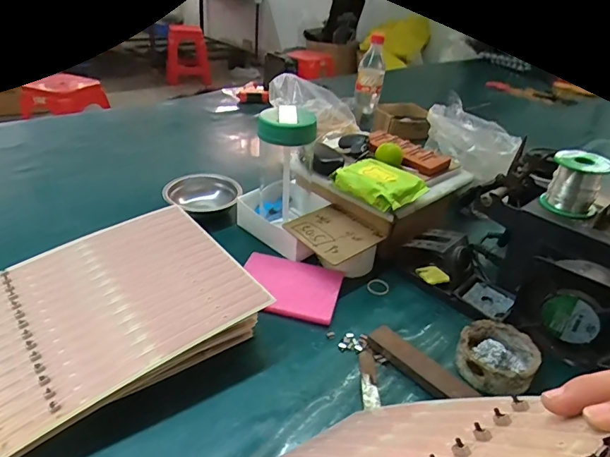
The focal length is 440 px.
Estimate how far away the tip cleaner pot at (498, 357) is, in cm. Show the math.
Edges: (455, 357), (542, 357)
Real span ≈ 10.0 cm
Span in the image = 542 − 455 = 87 px
Distance = focal length × real span ÷ span in the image = 440 × 10.0 ÷ 87 = 50.6 cm
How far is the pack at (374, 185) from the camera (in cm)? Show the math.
Edges: (339, 168), (414, 201)
Real span ≈ 12.3 cm
Span in the image = √((414 − 339)² + (201 − 168)²) = 82 px
Distance = focal length × real span ÷ span in the image = 440 × 12.3 ÷ 82 = 66.0 cm
